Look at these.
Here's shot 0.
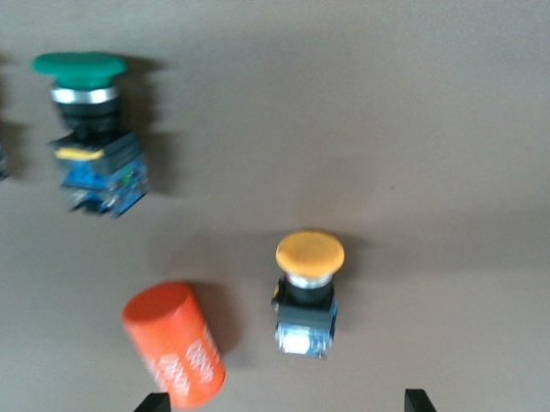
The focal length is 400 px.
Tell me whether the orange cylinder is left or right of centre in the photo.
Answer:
Left.
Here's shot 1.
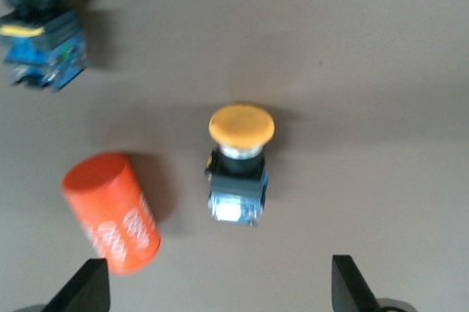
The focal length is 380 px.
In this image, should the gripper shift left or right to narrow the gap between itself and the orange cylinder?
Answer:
Left.
